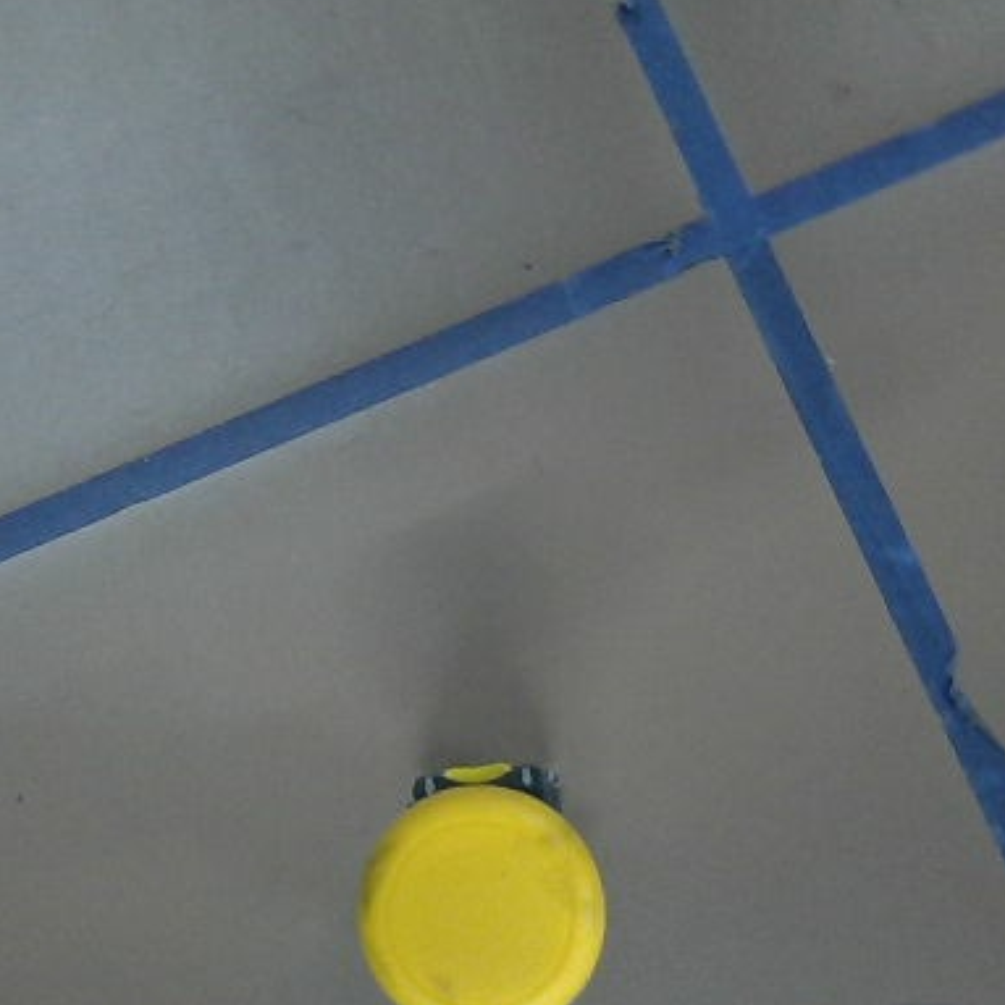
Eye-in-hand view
Question: To grasp the yellow cap, what opening width is needed? Answer in meters. Roughly is fine. Tell me briefly.
Answer: The real width of the yellow cap is roughly 0.04 meters.

Question: How far away from the viewer does the yellow cap sit? Answer in meters. Roughly is fine. Tell me briefly.
Answer: The camera is separated from the yellow cap by 0.19 meters.

